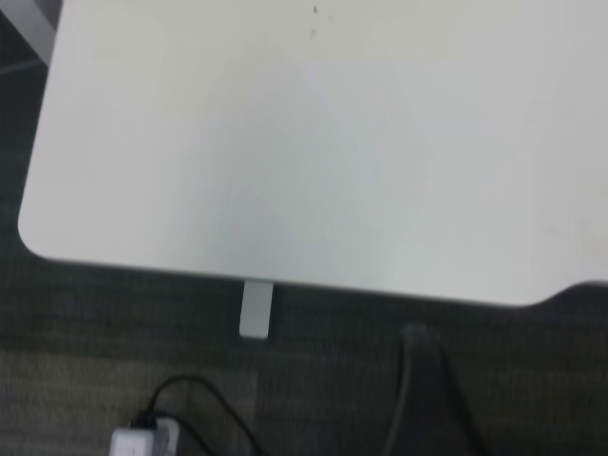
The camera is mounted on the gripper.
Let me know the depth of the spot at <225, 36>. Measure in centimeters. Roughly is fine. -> The camera is 50cm from the spot at <225, 36>.
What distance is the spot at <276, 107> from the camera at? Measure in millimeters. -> Depth: 490mm.
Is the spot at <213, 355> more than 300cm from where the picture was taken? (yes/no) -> no
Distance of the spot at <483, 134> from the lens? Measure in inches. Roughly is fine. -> Roughly 19in from the viewpoint.
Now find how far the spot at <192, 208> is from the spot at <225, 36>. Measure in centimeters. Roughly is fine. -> Looks like 16cm.
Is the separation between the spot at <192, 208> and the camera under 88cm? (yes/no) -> yes
